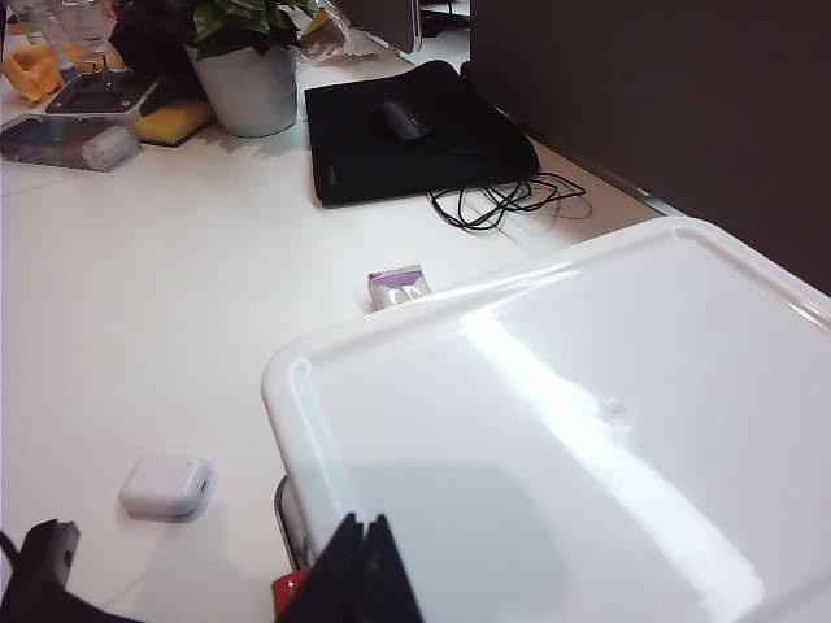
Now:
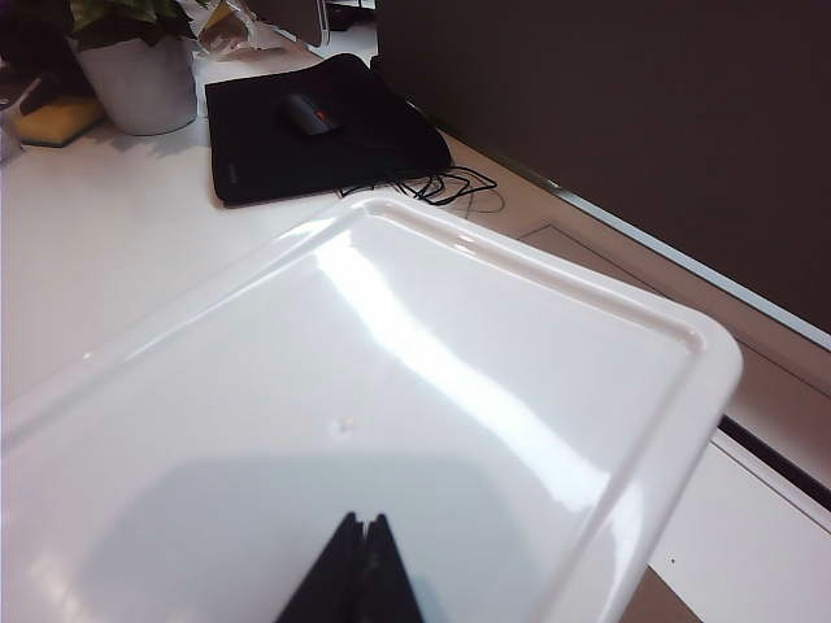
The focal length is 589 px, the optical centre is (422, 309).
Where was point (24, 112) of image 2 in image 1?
[142, 113]
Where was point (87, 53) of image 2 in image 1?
[204, 61]
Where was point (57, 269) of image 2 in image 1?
[176, 259]
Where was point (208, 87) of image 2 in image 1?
[307, 92]
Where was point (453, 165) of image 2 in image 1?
[541, 171]
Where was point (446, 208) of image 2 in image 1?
[533, 214]
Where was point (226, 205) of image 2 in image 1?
[324, 206]
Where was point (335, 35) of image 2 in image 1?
[426, 42]
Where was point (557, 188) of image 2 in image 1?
[647, 197]
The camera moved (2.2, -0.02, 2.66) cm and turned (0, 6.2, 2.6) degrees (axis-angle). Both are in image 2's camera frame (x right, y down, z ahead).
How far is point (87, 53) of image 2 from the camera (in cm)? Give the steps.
Same point in image 1: (204, 61)
Lens distortion: small
Corrected for the turn = (204, 61) rotated by (0, -6.2, -2.6) degrees = (116, 61)
Disparity in x = 116 − 87 = 29 px
Pixels from centre = 116 − 422 = -306 px
Depth = (focal length × move right − pixels from centre × move ahead) / disparity = (589 × 2.2 − (-306) × 2.66) / 29 = (1295.8 − (-813.96)) / 29 = 2109.76 / 29 = 72.8 cm
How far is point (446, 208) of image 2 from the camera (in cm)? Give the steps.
Same point in image 1: (533, 214)
Lens distortion: small
Corrected for the turn = (533, 214) rotated by (0, -6.2, -2.6) degrees = (464, 212)
Disparity in x = 464 − 446 = 18 px
Pixels from centre = 464 − 422 = 42 px
Depth = (focal length × move right − pixels from centre × move ahead) / disparity = (589 × 2.2 − 42 × 2.66) / 18 = (1295.8 − 111.72) / 18 = 1184.08 / 18 = 65.8 cm
